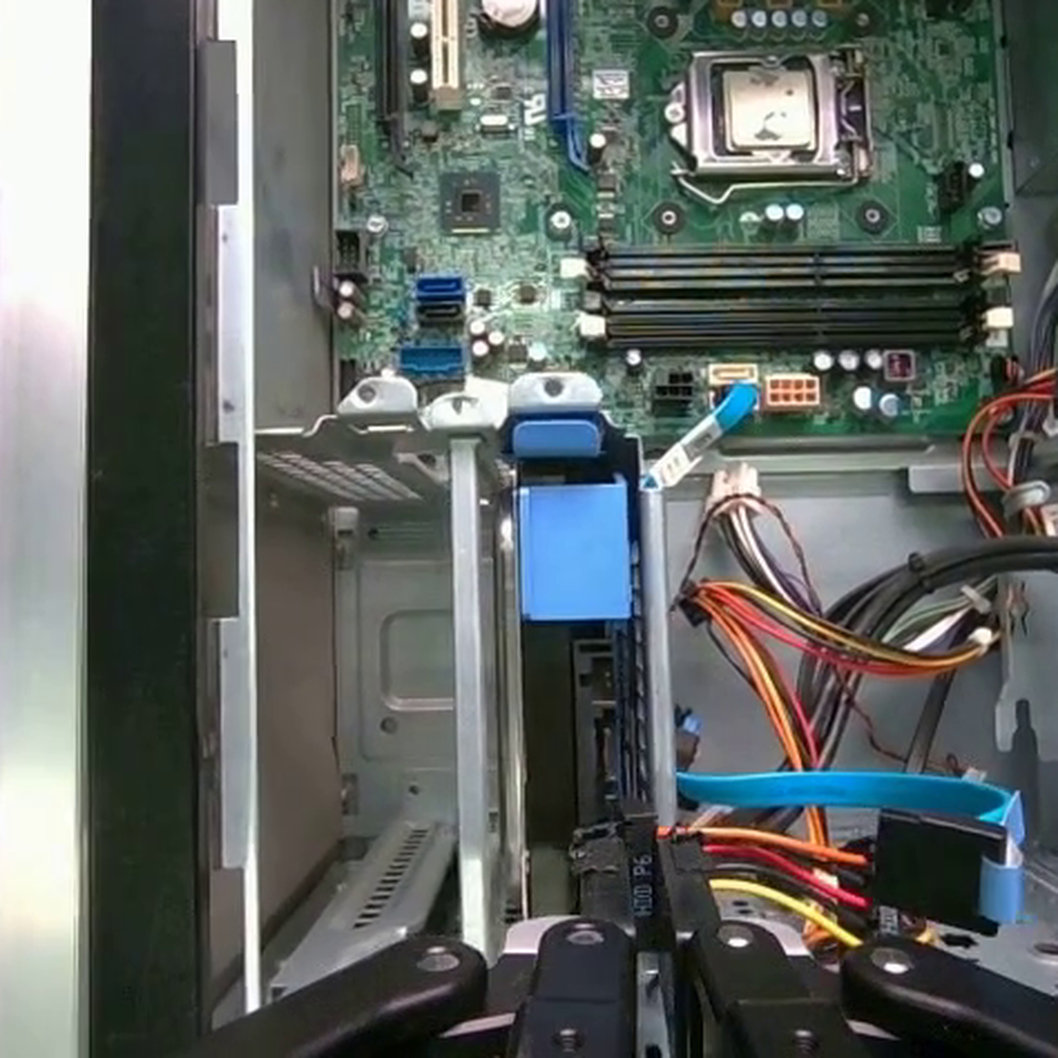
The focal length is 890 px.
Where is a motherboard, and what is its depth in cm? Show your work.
Pixel: (672, 193)
Endpoints: (338, 214), (1007, 214)
Apparent span = 1007 - 338 = 669 px
Real span ~ 24.8 cm
Depth = focal length * real span / apparent span = 890 * 24.8 / 669 = 33.0 cm
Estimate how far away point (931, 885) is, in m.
0.122
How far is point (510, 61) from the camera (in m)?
0.327
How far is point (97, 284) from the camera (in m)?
0.158
